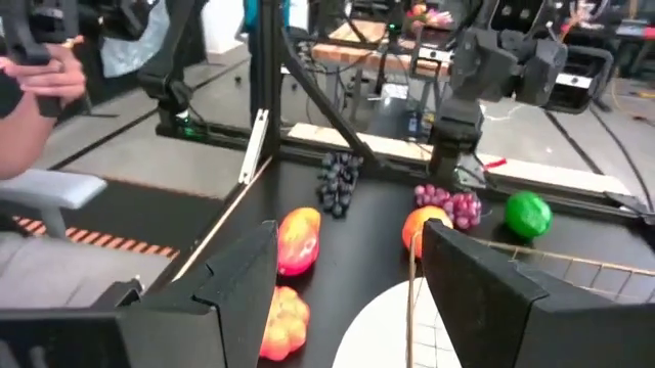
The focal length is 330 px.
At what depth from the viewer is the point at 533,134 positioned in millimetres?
2952

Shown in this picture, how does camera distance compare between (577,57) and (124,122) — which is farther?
(124,122)

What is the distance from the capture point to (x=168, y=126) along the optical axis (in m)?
0.720

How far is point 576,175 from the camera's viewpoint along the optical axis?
0.721m

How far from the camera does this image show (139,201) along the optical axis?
1.660m

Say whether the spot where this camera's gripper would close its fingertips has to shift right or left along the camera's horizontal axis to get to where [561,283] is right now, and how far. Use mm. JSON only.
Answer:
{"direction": "right", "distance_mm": 36}

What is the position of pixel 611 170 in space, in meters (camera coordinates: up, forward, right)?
(0.093, 2.495, 2.166)

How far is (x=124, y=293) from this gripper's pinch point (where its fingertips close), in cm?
35.1

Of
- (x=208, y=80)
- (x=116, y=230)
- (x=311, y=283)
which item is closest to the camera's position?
(x=311, y=283)

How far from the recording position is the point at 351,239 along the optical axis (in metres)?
0.518

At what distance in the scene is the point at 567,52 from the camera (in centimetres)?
33.4

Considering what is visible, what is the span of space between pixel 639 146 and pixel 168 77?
12.501ft

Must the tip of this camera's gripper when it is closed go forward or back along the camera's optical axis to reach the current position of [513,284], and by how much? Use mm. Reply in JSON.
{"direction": "back", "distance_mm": 44}

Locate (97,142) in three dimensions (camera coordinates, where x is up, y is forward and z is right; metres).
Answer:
(0.258, 2.133, -1.469)

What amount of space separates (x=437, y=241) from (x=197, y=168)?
6.682 ft

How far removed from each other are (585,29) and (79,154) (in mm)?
4641

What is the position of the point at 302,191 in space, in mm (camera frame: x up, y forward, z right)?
(-17, 608, -42)

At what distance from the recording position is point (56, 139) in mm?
2130

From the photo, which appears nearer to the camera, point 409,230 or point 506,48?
point 506,48

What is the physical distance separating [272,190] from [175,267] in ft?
0.707

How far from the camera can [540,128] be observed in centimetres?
312.0

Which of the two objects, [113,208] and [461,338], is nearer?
[461,338]

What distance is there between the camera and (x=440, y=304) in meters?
0.092

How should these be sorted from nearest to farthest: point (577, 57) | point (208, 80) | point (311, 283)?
point (577, 57)
point (311, 283)
point (208, 80)

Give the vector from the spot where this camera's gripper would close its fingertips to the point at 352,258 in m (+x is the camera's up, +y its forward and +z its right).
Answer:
(-0.092, 0.379, 0.029)

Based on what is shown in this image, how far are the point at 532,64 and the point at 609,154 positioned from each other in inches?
126.02

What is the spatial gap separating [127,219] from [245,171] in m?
1.215
